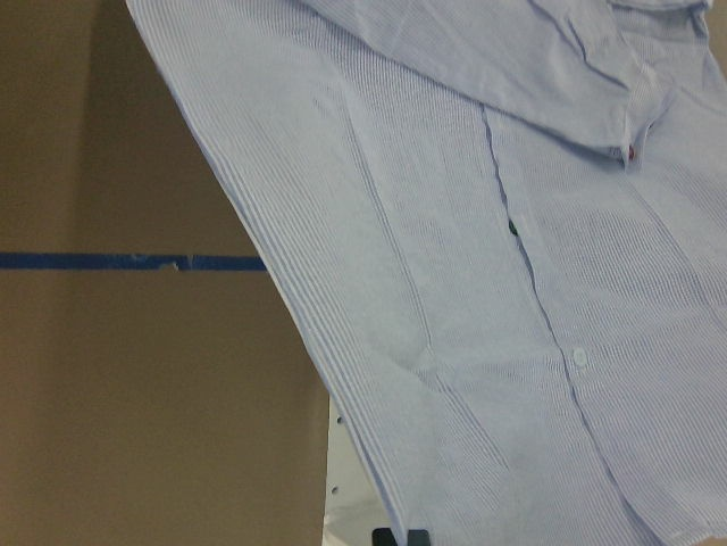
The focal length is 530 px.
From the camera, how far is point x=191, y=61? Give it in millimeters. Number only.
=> 230
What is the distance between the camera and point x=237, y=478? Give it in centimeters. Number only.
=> 34.9
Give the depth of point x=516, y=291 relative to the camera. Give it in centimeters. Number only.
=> 30.1
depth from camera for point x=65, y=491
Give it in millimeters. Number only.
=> 311
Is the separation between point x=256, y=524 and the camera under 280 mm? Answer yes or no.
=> no
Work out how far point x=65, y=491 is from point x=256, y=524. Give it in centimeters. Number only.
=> 12.0
